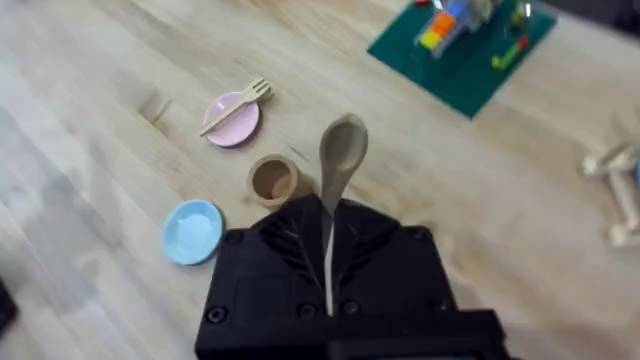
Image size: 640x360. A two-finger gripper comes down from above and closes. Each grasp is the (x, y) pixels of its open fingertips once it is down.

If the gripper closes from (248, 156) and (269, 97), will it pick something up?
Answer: No

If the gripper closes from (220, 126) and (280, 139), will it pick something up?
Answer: No

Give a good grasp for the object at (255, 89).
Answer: [[202, 122], [262, 128]]

